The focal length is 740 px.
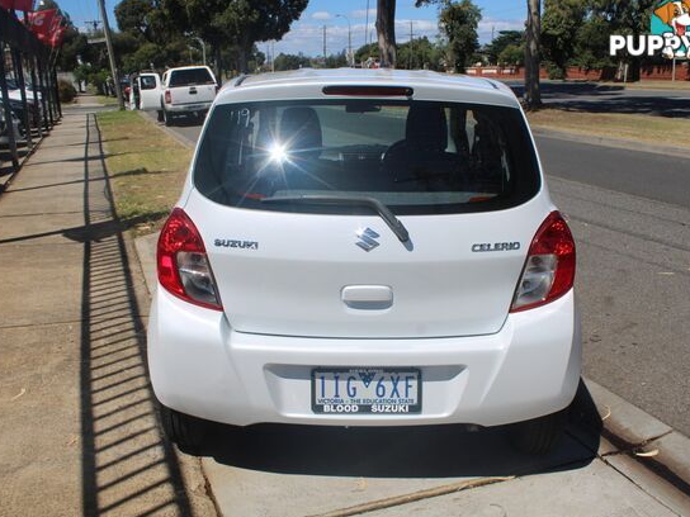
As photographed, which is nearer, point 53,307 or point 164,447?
point 164,447

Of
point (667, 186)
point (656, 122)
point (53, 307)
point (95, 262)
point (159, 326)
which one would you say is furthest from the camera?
point (656, 122)

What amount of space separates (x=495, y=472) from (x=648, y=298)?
111 inches

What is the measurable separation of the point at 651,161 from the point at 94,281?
10.4 metres

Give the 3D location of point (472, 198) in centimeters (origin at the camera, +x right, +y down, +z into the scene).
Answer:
(51, -24, 293)

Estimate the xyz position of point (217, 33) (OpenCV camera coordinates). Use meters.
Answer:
(-9.23, -16.32, 53.79)

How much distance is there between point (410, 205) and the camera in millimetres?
2853

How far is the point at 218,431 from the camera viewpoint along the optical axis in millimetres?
3421

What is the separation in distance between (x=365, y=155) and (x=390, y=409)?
4.56 ft

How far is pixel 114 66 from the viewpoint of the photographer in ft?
127

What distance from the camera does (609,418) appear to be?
12.1ft

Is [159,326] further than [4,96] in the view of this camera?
No

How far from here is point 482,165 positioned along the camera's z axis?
3.17 metres

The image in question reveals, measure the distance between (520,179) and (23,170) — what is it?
12505mm

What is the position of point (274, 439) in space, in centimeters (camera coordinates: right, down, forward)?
(-34, 87, 355)

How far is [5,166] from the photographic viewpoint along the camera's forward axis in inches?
557

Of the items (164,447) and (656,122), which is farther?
(656,122)

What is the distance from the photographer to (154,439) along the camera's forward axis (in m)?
3.53

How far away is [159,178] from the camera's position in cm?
1219

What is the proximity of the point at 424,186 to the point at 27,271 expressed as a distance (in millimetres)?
4607

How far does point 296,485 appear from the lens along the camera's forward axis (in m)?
3.15

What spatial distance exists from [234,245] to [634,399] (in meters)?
2.38

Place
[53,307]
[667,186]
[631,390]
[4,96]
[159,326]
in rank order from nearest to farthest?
1. [159,326]
2. [631,390]
3. [53,307]
4. [667,186]
5. [4,96]
